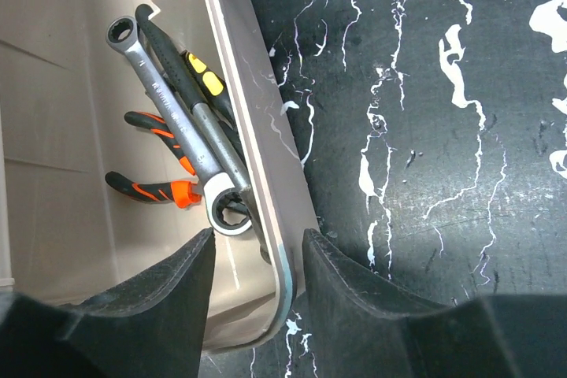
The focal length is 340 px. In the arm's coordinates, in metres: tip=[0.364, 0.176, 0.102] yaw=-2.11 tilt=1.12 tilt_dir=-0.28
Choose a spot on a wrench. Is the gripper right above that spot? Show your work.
Wrench: at (123, 42)
Spot straight below the gripper: (320, 242)
Offset right in the image ≈ -0.143 m
Offset up in the image ≈ 0.164 m
Image right, in the arm's axes = (cos(yaw), sin(yaw)) = (cos(-2.11), sin(-2.11)) = (-0.513, -0.858)
Image up, in the arm's axes = (-sin(yaw), cos(yaw)) = (0.858, -0.513)
Move = offset right × image right + offset up × image up = -0.143 × (-0.513, -0.858) + 0.164 × (0.858, -0.513) = (0.214, 0.039) m
Target = tip + move = (0.364, 0.176) + (0.214, 0.039) = (0.578, 0.215) m
Distance to move = √(0.214² + 0.039²) = 0.218 m
Lined up (within 0.02 m)? 0.218 ≥ 0.02, so no
